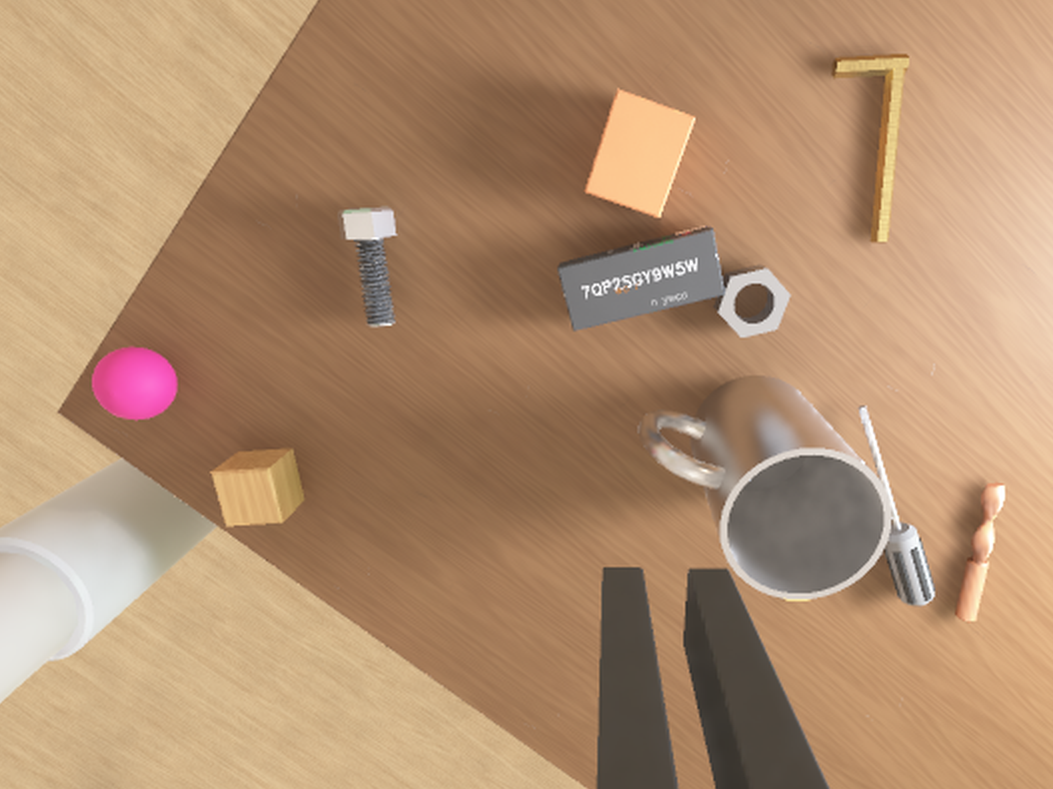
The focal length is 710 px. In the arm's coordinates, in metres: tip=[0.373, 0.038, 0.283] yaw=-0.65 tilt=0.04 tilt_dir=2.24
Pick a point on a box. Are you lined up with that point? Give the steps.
Box: at (642, 278)
Spot straight below the gripper: (623, 312)
Error right in the picture ≈ 0.009 m
Error up in the picture ≈ 0.017 m
Picture right, in the arm's axes = (cos(yaw), sin(yaw)) = (cos(-0.65), sin(-0.65)) = (0.796, -0.605)
Picture up, in the arm's axes = (-sin(yaw), cos(yaw)) = (0.605, 0.796)
Move = error right * picture right + error up * picture up = 0.009 * (0.796, -0.605) + 0.017 * (0.605, 0.796) = (0.017, 0.008) m
New position = tip + move = (0.373, 0.038) + (0.017, 0.008) = (0.390, 0.046) m
Distance to move = sqrt(0.017^2 + 0.008^2) = 0.019 m
Lined up (within 0.02 m)? 0.019 < 0.02, so yes
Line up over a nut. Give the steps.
Nut: at (766, 314)
Spot straight below the gripper: (623, 312)
Error right in the picture ≈ 0.075 m
Error up in the picture ≈ -0.002 m
Picture right, in the arm's axes = (cos(yaw), sin(yaw)) = (cos(-0.65), sin(-0.65)) = (0.796, -0.605)
Picture up, in the arm's axes = (-sin(yaw), cos(yaw)) = (0.605, 0.796)
Move = error right * picture right + error up * picture up = 0.075 * (0.796, -0.605) + (-0.002) * (0.605, 0.796) = (0.058, -0.047) m
New position = tip + move = (0.373, 0.038) + (0.058, -0.047) = (0.431, -0.009) m
Distance to move = sqrt(0.058^2 + (-0.047)^2) = 0.075 m
Already lined up (within 0.02 m)? 0.075 >= 0.02, so no
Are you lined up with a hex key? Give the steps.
Hex key: at (890, 126)
Spot straight below the gripper: (623, 312)
Error right in the picture ≈ 0.125 m
Error up in the picture ≈ 0.088 m
Picture right, in the arm's axes = (cos(yaw), sin(yaw)) = (cos(-0.65), sin(-0.65)) = (0.796, -0.605)
Picture up, in the arm's axes = (-sin(yaw), cos(yaw)) = (0.605, 0.796)
Move = error right * picture right + error up * picture up = 0.125 * (0.796, -0.605) + 0.088 * (0.605, 0.796) = (0.153, -0.006) m
New position = tip + move = (0.373, 0.038) + (0.153, -0.006) = (0.526, 0.032) m
Distance to move = sqrt(0.153^2 + (-0.006)^2) = 0.153 m
Lined up (within 0.02 m)? 0.153 >= 0.02, so no
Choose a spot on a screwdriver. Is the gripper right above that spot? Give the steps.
Screwdriver: at (902, 542)
Spot straight below the gripper: (623, 312)
Error right in the picture ≈ 0.160 m
Error up in the picture ≈ -0.128 m
Picture right, in the arm's axes = (cos(yaw), sin(yaw)) = (cos(-0.65), sin(-0.65)) = (0.796, -0.605)
Picture up, in the arm's axes = (-sin(yaw), cos(yaw)) = (0.605, 0.796)
Move = error right * picture right + error up * picture up = 0.160 * (0.796, -0.605) + (-0.128) * (0.605, 0.796) = (0.050, -0.199) m
New position = tip + move = (0.373, 0.038) + (0.050, -0.199) = (0.423, -0.161) m
Distance to move = sqrt(0.050^2 + (-0.199)^2) = 0.205 m
Lined up (within 0.02 m)? 0.205 >= 0.02, so no
